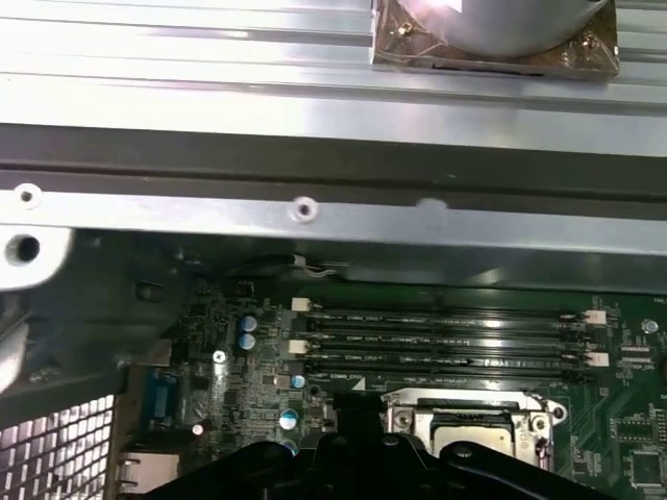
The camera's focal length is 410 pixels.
Measured point to point, the socket near (468, 425) and point (175, 461) are 14.0 centimeters apart.
The distance from point (121, 399) to point (540, 99) is 29.3 centimeters.
Looking through the camera, the socket near (468, 425) is about 20.7 centimeters away.
The scene depth at point (228, 382) is 21.5 centimeters.
